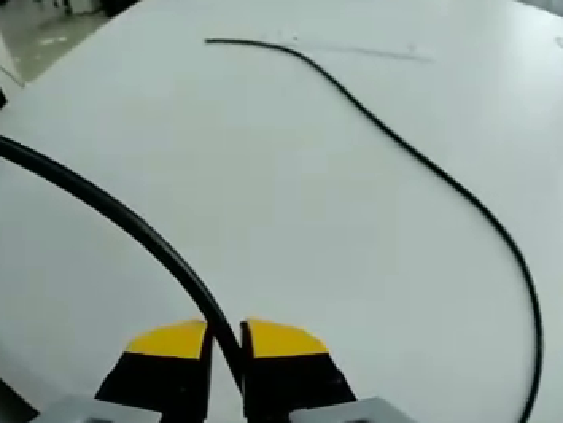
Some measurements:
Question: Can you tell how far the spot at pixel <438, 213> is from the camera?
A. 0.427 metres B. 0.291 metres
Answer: B

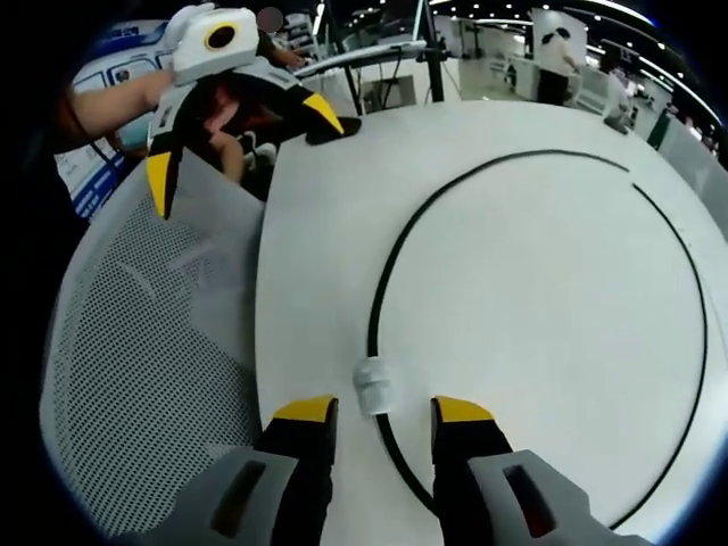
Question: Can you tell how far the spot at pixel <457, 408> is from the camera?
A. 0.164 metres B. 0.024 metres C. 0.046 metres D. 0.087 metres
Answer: D

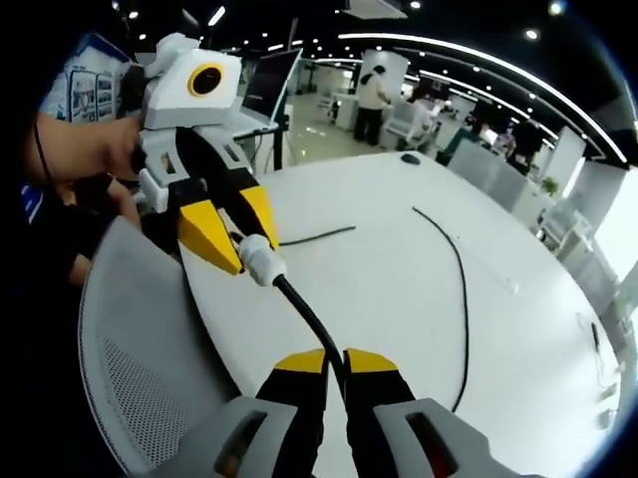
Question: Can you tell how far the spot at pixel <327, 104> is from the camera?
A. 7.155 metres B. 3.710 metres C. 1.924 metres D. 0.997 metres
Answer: B

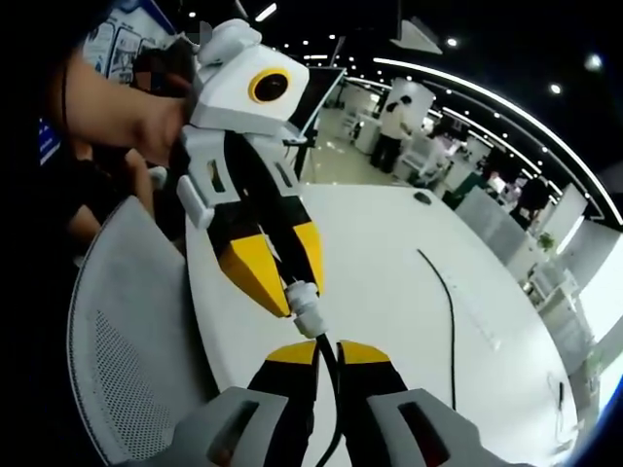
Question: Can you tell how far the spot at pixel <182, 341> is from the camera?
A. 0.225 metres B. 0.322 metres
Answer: A

